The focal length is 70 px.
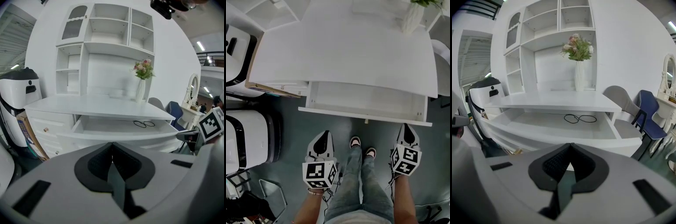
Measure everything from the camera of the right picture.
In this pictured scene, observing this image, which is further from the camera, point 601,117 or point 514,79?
point 514,79

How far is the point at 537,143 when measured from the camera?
0.423 ft

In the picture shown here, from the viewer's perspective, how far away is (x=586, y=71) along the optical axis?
25.09 inches

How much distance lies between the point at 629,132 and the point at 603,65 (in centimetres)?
74.1

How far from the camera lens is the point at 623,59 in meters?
0.459

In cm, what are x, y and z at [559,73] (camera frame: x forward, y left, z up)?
(71.5, 5.9, 45.4)

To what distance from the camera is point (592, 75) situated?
58.7 cm

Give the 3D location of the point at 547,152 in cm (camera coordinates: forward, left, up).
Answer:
(7.7, 2.2, -5.1)

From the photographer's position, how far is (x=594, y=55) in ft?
1.398

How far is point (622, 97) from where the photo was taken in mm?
586

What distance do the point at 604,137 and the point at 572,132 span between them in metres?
0.134

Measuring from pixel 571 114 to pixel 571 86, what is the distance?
0.448m

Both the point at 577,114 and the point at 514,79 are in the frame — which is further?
the point at 514,79

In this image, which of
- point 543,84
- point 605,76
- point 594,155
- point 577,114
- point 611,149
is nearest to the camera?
point 594,155

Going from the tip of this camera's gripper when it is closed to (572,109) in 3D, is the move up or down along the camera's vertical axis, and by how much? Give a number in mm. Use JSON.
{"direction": "up", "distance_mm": 61}

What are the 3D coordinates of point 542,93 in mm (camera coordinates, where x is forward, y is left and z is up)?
(475, 158, 137)

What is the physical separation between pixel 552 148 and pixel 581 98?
0.239 metres

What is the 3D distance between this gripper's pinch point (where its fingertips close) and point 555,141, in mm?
24

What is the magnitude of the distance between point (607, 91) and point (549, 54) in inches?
31.88

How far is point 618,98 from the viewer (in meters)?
0.609

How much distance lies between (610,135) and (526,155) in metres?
0.204

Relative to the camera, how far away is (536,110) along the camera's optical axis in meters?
0.474

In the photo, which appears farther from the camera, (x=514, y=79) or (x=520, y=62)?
(x=514, y=79)

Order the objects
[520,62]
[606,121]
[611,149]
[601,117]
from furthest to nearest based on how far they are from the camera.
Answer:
[520,62] > [601,117] > [606,121] > [611,149]

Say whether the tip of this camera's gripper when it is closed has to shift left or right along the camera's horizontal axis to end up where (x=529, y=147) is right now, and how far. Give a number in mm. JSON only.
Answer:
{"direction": "left", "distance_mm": 85}

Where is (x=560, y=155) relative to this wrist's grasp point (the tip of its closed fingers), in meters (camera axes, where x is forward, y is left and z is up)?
(-0.030, 0.007, -0.004)

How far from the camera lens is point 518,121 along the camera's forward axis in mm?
379
